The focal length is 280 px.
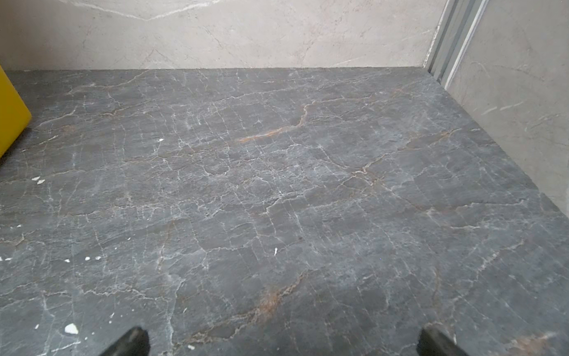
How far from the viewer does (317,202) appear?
24.4cm

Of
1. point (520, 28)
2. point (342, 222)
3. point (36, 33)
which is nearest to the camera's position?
point (342, 222)

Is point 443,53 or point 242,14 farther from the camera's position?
point 443,53

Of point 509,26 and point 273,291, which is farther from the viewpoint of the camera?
point 509,26

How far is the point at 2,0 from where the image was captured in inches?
13.75

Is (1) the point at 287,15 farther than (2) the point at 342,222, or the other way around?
(1) the point at 287,15

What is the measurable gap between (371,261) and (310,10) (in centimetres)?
32.2

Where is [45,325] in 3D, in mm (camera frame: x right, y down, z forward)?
(-146, 85, 170)

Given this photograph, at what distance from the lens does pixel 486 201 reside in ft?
0.82

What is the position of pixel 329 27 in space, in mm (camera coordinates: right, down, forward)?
(64, -198, 394)

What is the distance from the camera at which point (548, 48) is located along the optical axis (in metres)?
0.30

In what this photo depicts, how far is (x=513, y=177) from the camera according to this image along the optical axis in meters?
0.27

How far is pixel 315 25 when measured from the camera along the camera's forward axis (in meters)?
0.39

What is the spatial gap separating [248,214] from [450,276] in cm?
16.0

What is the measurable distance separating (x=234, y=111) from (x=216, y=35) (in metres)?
0.13

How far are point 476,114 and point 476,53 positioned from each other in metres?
0.08

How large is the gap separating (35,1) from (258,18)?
0.28m

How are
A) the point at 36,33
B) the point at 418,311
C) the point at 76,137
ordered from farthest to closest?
the point at 36,33 → the point at 76,137 → the point at 418,311

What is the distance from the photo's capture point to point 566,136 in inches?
11.21

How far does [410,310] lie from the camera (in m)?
0.18

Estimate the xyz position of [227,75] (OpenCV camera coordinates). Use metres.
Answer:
(-0.081, -0.135, 0.396)

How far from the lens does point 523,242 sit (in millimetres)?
222

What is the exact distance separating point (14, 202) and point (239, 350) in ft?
0.74
